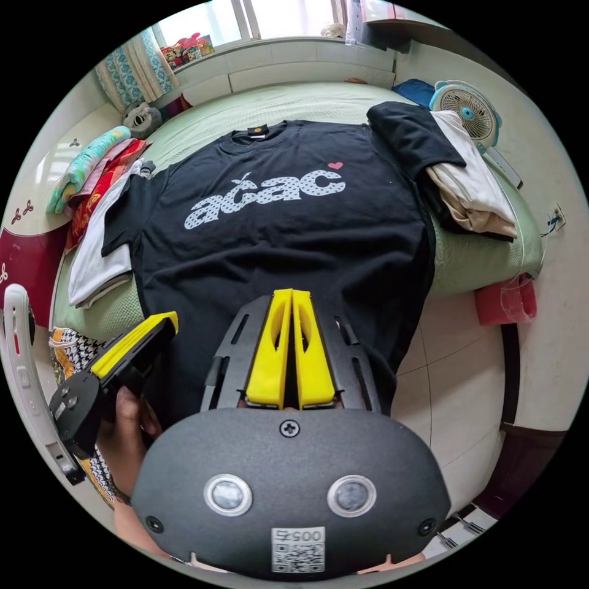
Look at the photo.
Comparing how far the spot at pixel x=333, y=364 and the spot at pixel x=403, y=319 are from the camera, the nearer is the spot at pixel x=333, y=364.
The distance from the camera to the spot at pixel x=308, y=286 is 17.8 cm.
The distance separating the spot at pixel x=282, y=240 and the spot at pixel x=308, y=286 is roughly 6.5 cm.
The depth at the spot at pixel x=183, y=293 is 20.0 cm.
